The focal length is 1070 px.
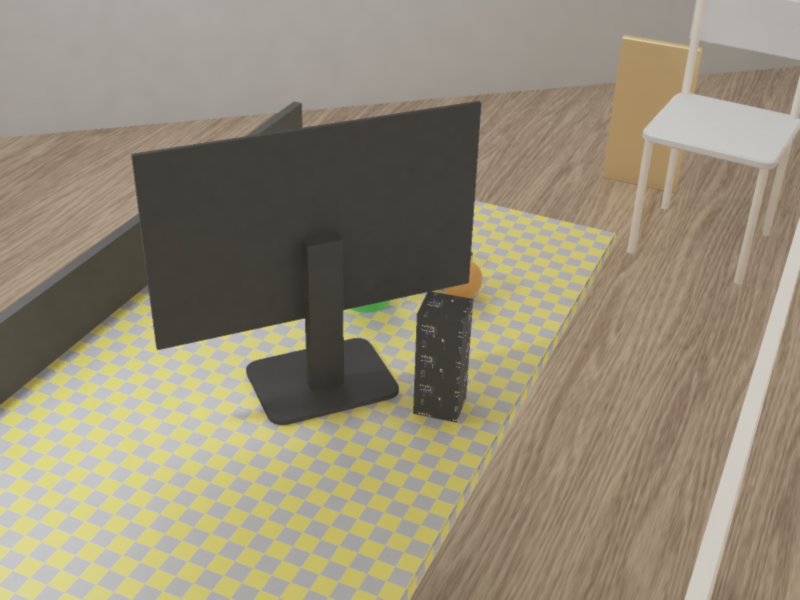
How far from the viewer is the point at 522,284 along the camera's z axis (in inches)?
79.06

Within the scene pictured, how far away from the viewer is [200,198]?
148.1 cm

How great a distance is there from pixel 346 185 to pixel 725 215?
277.7cm

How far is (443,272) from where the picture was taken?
172.4 cm

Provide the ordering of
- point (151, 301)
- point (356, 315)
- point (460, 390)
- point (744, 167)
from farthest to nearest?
point (744, 167) → point (356, 315) → point (460, 390) → point (151, 301)

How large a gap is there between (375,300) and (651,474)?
1403mm

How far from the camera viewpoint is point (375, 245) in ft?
5.388

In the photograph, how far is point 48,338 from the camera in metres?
1.751

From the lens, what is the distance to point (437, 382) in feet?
5.371

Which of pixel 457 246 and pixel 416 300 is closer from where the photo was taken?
pixel 457 246

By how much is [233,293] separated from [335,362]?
0.700ft

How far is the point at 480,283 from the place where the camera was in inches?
76.27

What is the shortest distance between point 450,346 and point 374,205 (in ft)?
0.787

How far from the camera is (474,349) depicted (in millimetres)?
1833

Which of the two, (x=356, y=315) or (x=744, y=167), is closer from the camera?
(x=356, y=315)

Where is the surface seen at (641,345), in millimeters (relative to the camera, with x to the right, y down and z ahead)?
(747, 141, 3307)

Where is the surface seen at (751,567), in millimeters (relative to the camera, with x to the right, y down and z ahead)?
(842, 641, 2560)
